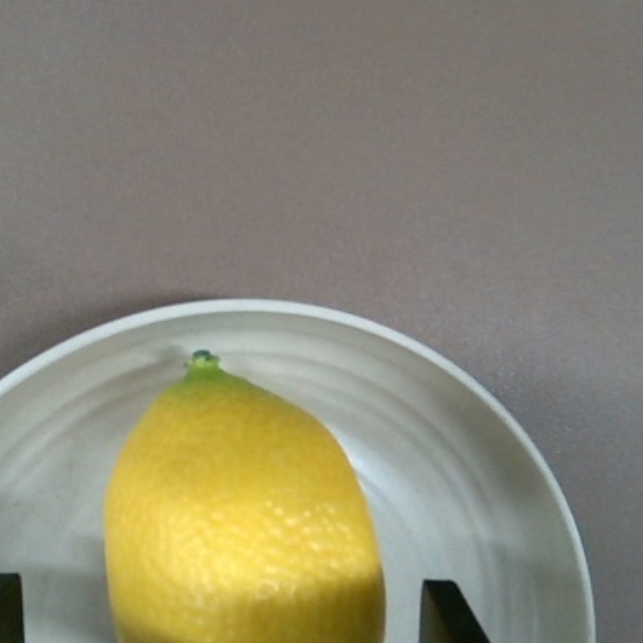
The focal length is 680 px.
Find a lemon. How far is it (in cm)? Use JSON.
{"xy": [241, 565], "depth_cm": 13.0}
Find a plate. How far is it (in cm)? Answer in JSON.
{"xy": [14, 453], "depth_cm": 17.0}
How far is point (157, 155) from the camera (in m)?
0.19
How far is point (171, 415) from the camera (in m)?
0.15
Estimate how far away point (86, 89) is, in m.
0.18
